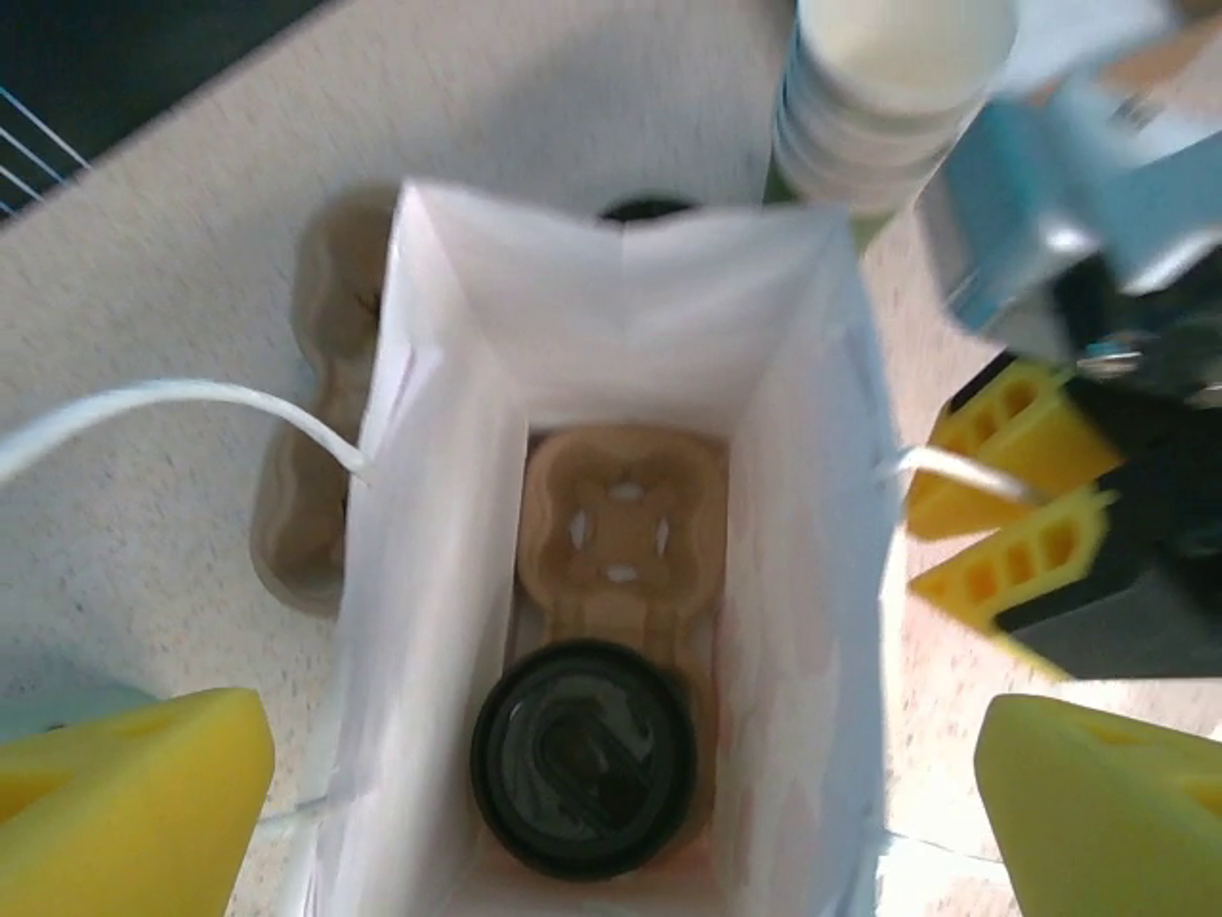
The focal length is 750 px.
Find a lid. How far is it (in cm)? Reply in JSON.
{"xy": [583, 746], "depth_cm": 28.6}
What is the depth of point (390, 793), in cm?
20.3
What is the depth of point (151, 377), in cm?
45.4
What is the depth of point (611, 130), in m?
0.489
